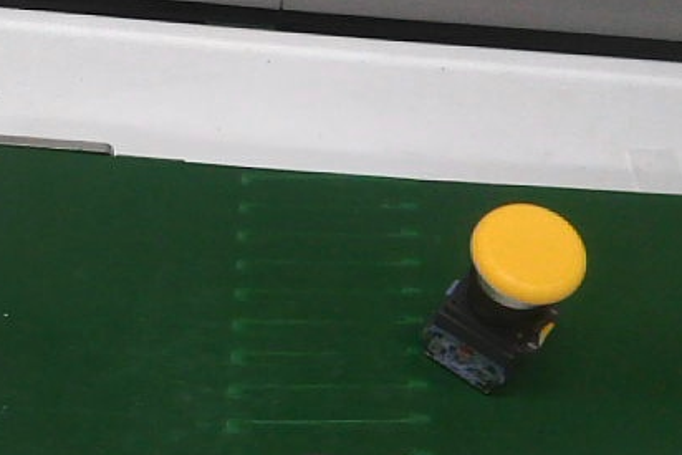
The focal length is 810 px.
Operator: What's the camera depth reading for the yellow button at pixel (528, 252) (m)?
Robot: 0.273
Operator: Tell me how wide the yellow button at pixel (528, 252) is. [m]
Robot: 0.037
